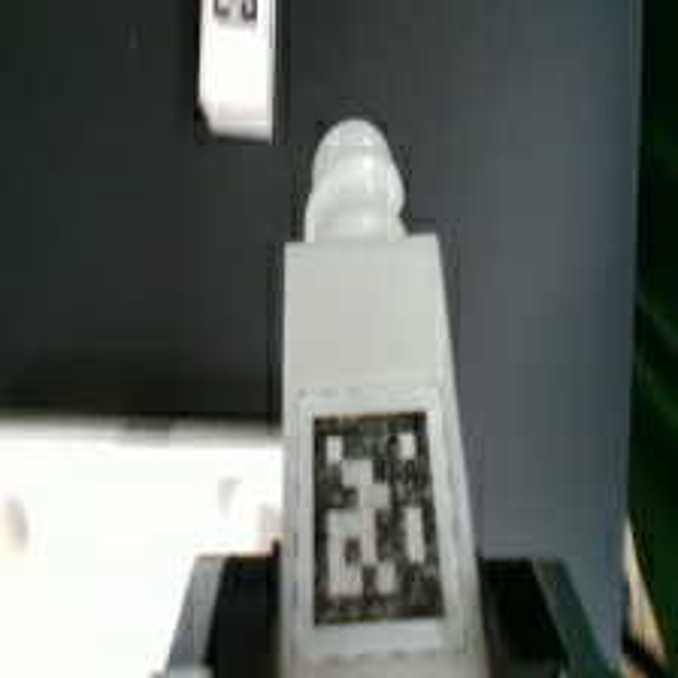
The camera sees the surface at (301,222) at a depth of 10 in.
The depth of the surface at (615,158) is 10 in.
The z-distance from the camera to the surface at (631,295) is 10 in.
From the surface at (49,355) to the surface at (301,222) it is 5 in.
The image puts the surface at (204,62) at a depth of 8 in.
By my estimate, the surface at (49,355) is 9 in from the camera.
